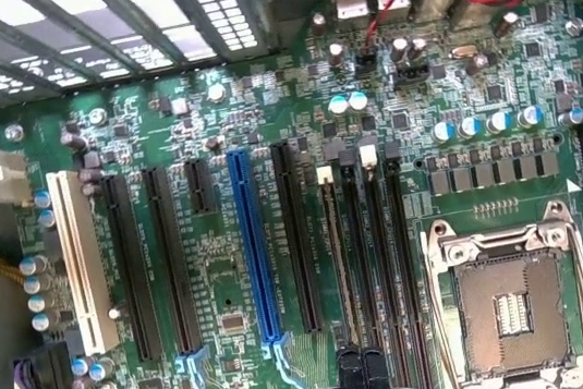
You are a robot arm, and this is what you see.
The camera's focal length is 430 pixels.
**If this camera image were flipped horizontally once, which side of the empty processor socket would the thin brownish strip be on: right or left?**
right

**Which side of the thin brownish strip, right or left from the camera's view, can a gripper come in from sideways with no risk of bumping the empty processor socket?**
left

